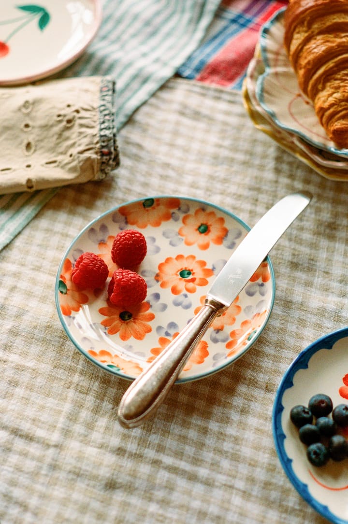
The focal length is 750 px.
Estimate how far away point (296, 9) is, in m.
0.589
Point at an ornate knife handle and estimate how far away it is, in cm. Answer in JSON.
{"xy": [165, 369], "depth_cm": 44.8}
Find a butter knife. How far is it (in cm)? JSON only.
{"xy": [213, 306], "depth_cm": 48.7}
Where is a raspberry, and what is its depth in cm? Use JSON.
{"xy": [126, 289], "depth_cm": 49.5}
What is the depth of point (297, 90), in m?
0.598
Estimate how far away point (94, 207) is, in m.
0.577
